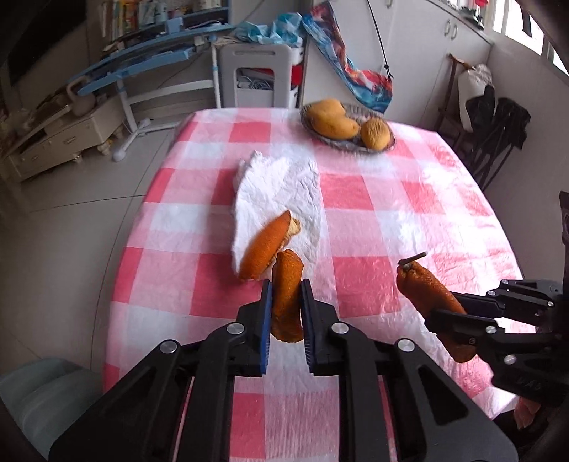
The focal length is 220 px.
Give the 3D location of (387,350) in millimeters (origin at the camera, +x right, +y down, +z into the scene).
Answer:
(40, 46, 69)

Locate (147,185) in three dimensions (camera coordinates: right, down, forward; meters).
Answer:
(-0.608, -0.203, 0.828)

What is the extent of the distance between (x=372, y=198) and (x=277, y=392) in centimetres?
21.2

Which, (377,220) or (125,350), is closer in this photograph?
(125,350)

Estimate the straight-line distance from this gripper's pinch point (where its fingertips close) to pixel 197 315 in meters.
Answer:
0.072

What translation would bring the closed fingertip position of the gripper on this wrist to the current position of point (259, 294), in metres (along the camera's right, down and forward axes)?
(-0.018, 0.014, 0.031)

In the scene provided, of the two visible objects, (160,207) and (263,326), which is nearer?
(263,326)

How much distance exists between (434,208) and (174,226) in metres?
0.299

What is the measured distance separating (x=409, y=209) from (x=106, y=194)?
1.155 m

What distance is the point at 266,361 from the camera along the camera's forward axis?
0.235ft

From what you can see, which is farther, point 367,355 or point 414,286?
point 414,286

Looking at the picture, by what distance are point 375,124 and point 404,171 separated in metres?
0.080

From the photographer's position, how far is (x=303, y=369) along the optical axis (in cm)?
13.0

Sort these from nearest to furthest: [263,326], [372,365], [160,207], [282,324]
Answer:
1. [372,365]
2. [263,326]
3. [282,324]
4. [160,207]

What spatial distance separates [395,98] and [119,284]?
141.4 centimetres

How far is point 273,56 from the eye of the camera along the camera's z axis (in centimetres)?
75.1

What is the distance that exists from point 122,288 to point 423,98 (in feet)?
5.077

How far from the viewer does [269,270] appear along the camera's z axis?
166 mm

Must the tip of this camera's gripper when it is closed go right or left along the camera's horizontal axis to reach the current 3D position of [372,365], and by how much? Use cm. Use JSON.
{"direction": "right", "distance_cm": 3.0}

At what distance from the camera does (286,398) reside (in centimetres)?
11.6

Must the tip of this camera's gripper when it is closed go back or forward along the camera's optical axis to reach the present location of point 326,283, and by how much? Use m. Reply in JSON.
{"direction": "forward", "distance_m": 0.040}

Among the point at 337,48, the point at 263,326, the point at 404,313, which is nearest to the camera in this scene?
the point at 263,326

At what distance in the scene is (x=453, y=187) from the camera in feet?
0.848

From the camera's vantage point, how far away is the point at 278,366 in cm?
13.0

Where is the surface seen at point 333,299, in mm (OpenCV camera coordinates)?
(39, 54, 163)

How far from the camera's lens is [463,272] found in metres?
0.178

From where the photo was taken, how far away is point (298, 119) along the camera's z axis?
315mm
